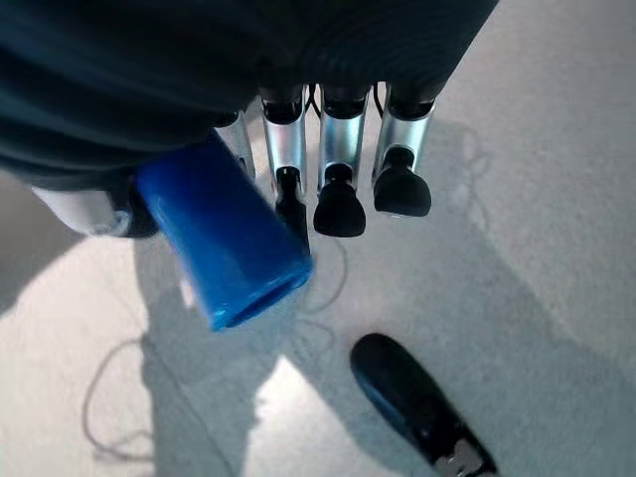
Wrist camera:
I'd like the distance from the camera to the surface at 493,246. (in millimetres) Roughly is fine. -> 412mm.
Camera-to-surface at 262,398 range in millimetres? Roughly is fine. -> 382mm.
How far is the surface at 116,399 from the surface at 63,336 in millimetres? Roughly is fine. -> 107mm.
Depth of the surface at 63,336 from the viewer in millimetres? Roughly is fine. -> 395mm.
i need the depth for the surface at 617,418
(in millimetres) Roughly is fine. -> 372mm.
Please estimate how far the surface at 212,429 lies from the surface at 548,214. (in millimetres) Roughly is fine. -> 509mm.
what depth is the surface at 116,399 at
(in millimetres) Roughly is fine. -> 380mm.
